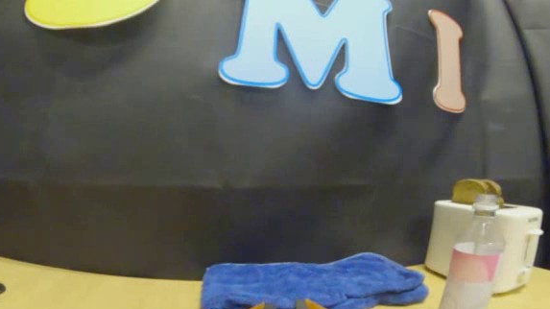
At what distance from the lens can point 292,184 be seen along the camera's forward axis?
0.559m

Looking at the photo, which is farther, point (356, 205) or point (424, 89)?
point (424, 89)

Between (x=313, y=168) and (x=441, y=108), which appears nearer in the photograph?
(x=313, y=168)

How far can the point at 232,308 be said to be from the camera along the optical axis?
0.370 meters

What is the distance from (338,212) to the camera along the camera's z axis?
0.585m

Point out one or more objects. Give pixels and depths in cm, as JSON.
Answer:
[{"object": "bottle", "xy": [470, 267], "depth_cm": 26.8}]

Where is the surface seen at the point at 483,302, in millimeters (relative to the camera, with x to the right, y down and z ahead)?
(244, 194, 257)

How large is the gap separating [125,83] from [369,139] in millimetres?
482

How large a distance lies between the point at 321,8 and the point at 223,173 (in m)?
0.450

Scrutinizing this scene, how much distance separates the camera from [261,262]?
544mm

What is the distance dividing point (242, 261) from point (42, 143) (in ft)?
1.446

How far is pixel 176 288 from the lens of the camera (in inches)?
18.15

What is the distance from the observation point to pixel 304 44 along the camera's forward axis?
573 millimetres

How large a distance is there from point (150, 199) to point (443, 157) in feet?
2.140

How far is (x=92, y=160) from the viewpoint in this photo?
0.455 m

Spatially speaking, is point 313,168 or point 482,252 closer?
point 482,252

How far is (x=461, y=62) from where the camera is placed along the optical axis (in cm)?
71.2

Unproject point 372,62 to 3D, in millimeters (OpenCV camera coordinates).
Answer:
(209, -226, 610)
